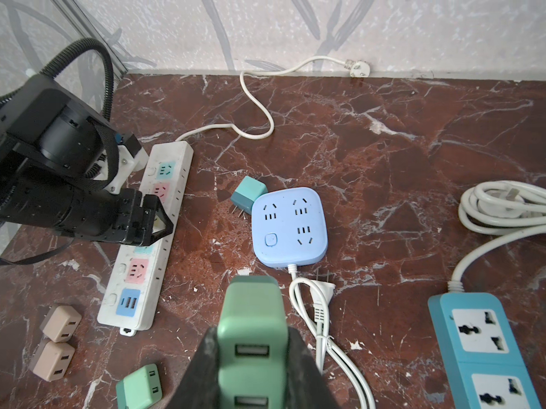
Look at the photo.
The range from the camera to the point at [499, 323] is 23.5 cm.
The distance from the camera to the point at [335, 167] is 36.9 cm.
The point at [171, 194] lies at roughly 37.4 cm from the camera.
The estimated depth of the point at [172, 121] from the camera is 49.8 cm.
The photo places the point at [160, 27] at a depth of 51.3 cm.
The range from the camera to the point at [488, 387] is 21.9 cm.
